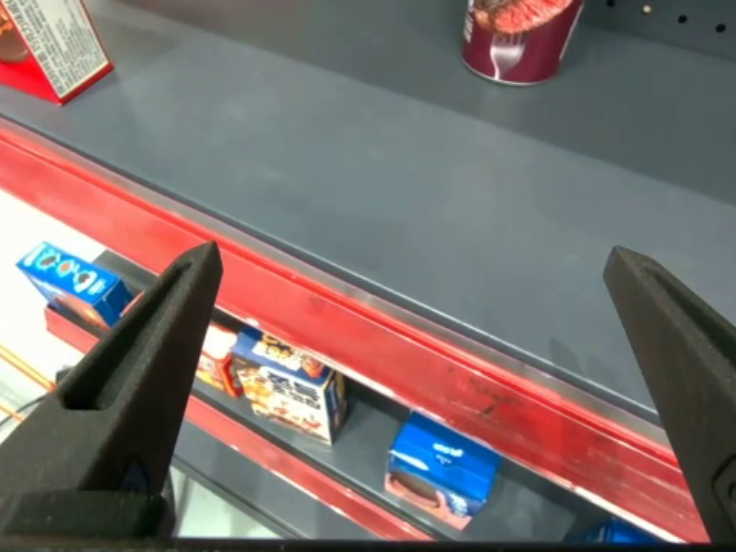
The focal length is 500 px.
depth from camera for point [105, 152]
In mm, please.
304 mm.
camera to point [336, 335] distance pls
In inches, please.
11.1 in.
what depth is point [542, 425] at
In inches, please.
9.7 in.
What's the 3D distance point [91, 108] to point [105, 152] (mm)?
48 mm.
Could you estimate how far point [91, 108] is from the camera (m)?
0.328 m.
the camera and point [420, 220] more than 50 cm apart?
No.
